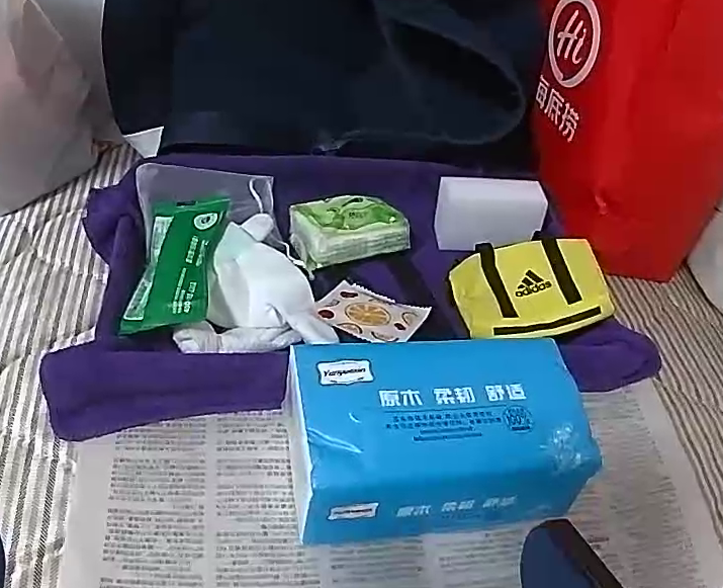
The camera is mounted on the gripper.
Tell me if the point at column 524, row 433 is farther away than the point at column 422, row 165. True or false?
false
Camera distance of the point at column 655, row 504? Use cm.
roughly 34.6 centimetres
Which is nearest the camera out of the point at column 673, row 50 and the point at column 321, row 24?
the point at column 673, row 50
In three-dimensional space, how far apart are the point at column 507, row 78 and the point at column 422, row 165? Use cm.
roughly 10.6 centimetres
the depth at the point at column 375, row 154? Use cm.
roughly 50.7 centimetres
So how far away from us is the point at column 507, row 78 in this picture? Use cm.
roughly 44.6 centimetres
